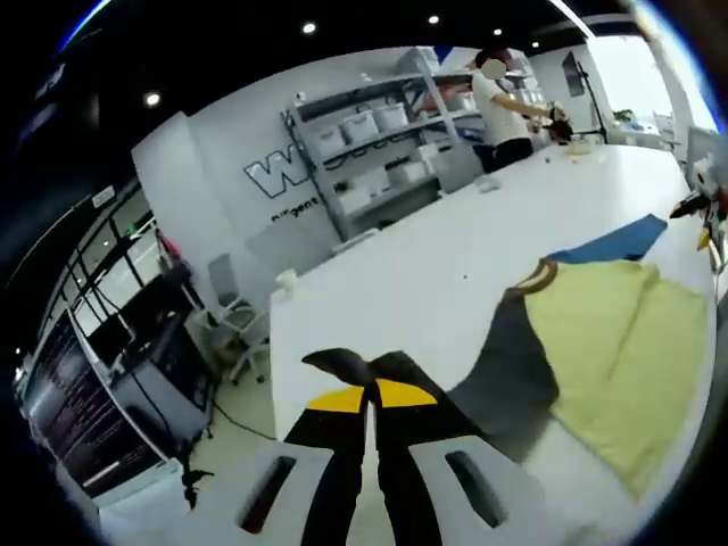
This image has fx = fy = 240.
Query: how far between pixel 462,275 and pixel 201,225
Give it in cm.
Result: Around 235.1 centimetres, point to point.
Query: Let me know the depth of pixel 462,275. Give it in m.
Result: 0.519 metres from the camera.
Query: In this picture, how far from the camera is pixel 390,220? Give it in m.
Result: Maybe 2.750 metres.
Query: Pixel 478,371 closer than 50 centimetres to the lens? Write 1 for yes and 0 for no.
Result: 1
